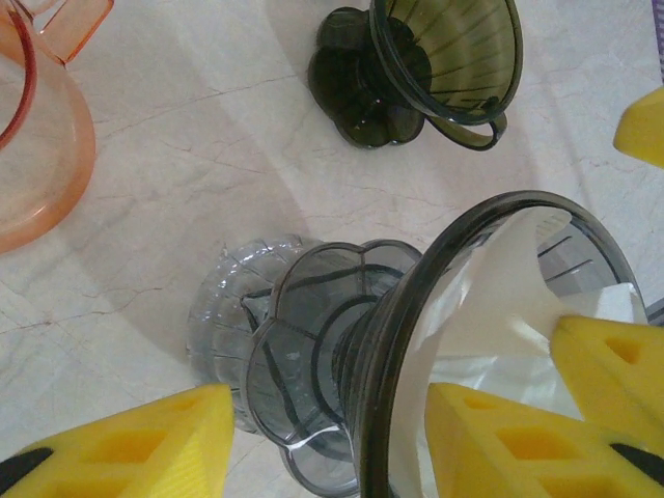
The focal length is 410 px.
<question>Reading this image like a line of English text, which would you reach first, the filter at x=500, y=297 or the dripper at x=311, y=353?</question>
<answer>The dripper</answer>
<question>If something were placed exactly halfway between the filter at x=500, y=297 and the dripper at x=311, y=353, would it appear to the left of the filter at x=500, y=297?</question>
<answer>Yes</answer>
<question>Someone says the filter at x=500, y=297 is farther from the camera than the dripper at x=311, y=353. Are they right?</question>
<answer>No</answer>
